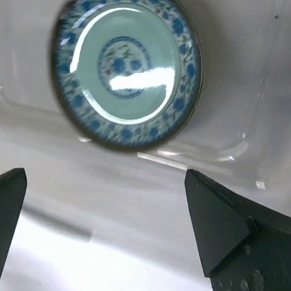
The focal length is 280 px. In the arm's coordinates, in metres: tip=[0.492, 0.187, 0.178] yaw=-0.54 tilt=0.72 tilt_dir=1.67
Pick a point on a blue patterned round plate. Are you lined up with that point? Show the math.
Blue patterned round plate: pixel (127, 59)
Spot straight below the gripper: (166, 129)
Offset right in the picture ~ -0.037 m
Offset up in the picture ~ 0.056 m
Picture right, in the arm's axes = (cos(yaw), sin(yaw)) = (cos(-0.54), sin(-0.54)) = (0.858, -0.514)
Picture up, in the arm's axes = (-sin(yaw), cos(yaw)) = (0.514, 0.858)
Move = offset right * picture right + offset up * picture up = -0.037 * (0.858, -0.514) + 0.056 * (0.514, 0.858) = (-0.003, 0.067) m
Target = tip + move = (0.492, 0.187) + (-0.003, 0.067) = (0.489, 0.254) m
Length of the move = sqrt((-0.003)**2 + 0.067**2) = 0.067 m
Lined up (within 0.02 m)? 0.067 >= 0.02, so no
